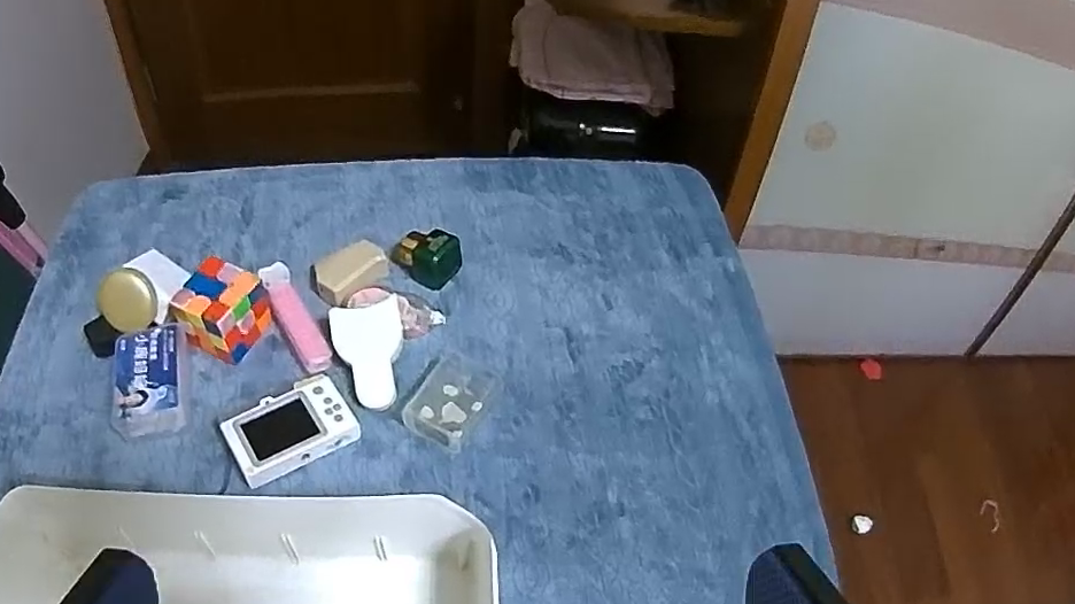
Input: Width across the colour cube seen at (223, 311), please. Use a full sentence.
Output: The colour cube seen at (223, 311) measures 2.9 inches across.
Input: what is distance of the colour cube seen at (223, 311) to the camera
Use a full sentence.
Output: The z-distance from the camera to the colour cube seen at (223, 311) is 19.8 inches.
